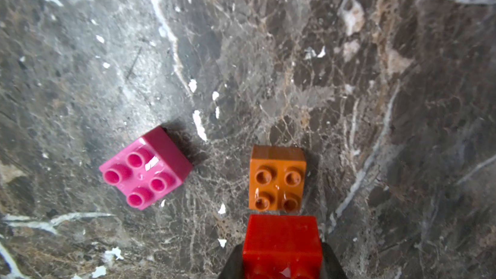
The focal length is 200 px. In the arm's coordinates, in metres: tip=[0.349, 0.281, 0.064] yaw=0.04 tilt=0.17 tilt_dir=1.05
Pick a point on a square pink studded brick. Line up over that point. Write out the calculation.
Square pink studded brick: at (144, 169)
Going straight down, the gripper lands at: (279, 254)
Offset right in the picture ≈ -0.071 m
Offset up in the picture ≈ 0.029 m
Picture right, in the arm's axes = (cos(yaw), sin(yaw)) = (cos(0.04), sin(0.04)) = (0.999, 0.040)
Picture up, in the arm's axes = (-sin(yaw), cos(yaw)) = (-0.040, 0.999)
Move = offset right · picture right + offset up · picture up = -0.071 · (0.999, 0.040) + 0.029 · (-0.040, 0.999) = (-0.072, 0.026) m
Target = tip + move = (0.349, 0.281) + (-0.072, 0.026) = (0.277, 0.307) m
Distance to move = √((-0.072)² + 0.026²) = 0.077 m
Lined up to begin with (within 0.02 m)? 0.077 ≥ 0.02, so no
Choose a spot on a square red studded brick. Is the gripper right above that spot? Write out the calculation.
Square red studded brick: at (281, 234)
Going straight down, the gripper lands at: (279, 254)
Offset right in the picture ≈ 0.001 m
Offset up in the picture ≈ 0.015 m
Picture right, in the arm's axes = (cos(yaw), sin(yaw)) = (cos(0.04), sin(0.04)) = (0.999, 0.040)
Picture up, in the arm's axes = (-sin(yaw), cos(yaw)) = (-0.040, 0.999)
Move = offset right · picture right + offset up · picture up = 0.001 · (0.999, 0.040) + 0.015 · (-0.040, 0.999) = (0.000, 0.015) m
Target = tip + move = (0.349, 0.281) + (0.000, 0.015) = (0.349, 0.296) m
Distance to move = √(0.000² + 0.015²) = 0.015 m
Lined up (within 0.02 m)? 0.015 < 0.02, so yes
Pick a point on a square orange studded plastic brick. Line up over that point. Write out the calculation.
Square orange studded plastic brick: at (277, 178)
Going straight down, the gripper lands at: (279, 254)
Offset right in the picture ≈ 0.001 m
Offset up in the picture ≈ 0.023 m
Picture right, in the arm's axes = (cos(yaw), sin(yaw)) = (cos(0.04), sin(0.04)) = (0.999, 0.040)
Picture up, in the arm's axes = (-sin(yaw), cos(yaw)) = (-0.040, 0.999)
Move = offset right · picture right + offset up · picture up = 0.001 · (0.999, 0.040) + 0.023 · (-0.040, 0.999) = (0.000, 0.023) m
Target = tip + move = (0.349, 0.281) + (0.000, 0.023) = (0.349, 0.304) m
Distance to move = √(0.000² + 0.023²) = 0.023 m
Lined up to begin with (within 0.02 m)? 0.023 ≥ 0.02, so no
